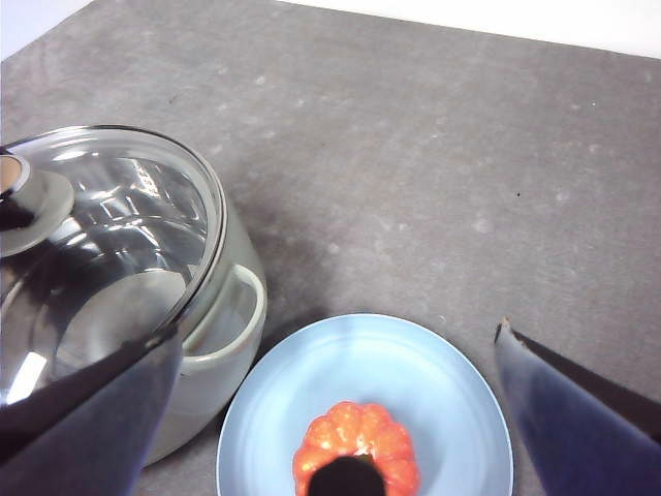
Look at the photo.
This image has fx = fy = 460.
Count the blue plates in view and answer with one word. One
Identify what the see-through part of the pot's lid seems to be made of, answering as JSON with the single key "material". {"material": "glass"}
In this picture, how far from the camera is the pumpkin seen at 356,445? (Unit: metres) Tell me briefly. 0.286 m, roughly.
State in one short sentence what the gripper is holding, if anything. The gripper is not holding anything.
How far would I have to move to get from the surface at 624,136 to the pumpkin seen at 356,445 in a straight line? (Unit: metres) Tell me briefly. They're about 0.435 m apart.
